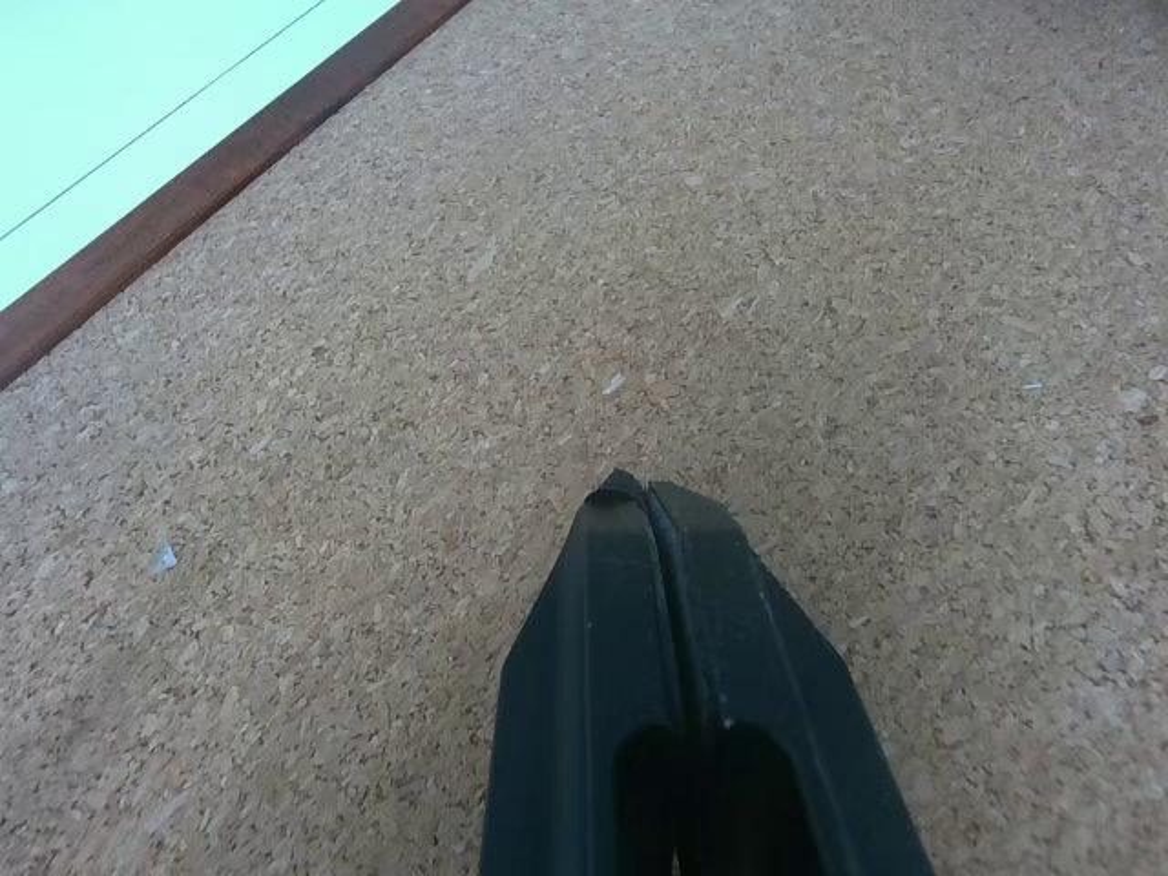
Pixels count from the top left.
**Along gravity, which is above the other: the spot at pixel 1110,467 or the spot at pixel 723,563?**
The spot at pixel 723,563

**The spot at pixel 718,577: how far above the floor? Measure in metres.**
0.024 m

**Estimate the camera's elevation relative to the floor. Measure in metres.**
0.095 m

